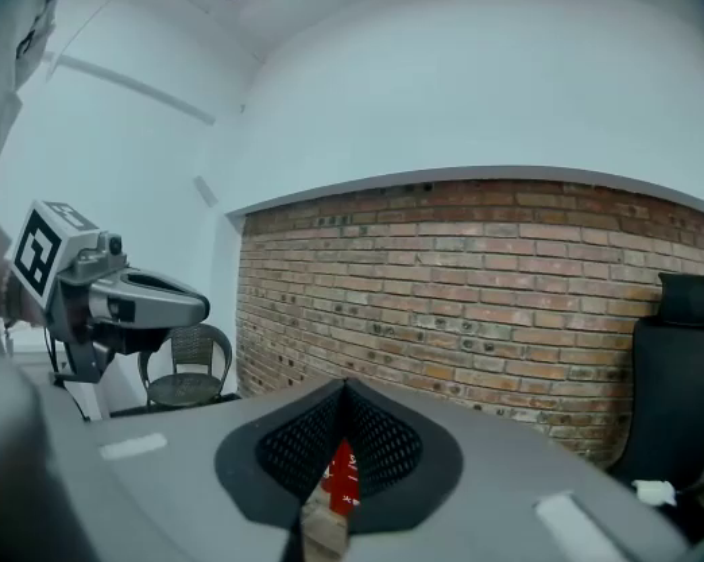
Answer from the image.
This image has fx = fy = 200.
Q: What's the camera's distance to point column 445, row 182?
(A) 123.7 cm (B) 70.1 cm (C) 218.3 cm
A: B
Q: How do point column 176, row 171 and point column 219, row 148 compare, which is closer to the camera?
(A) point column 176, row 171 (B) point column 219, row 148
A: A
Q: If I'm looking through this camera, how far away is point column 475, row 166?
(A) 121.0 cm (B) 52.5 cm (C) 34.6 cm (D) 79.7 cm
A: B
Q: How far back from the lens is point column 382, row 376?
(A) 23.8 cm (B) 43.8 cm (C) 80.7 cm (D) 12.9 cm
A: C
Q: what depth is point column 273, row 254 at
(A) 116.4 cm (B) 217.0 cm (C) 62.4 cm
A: A
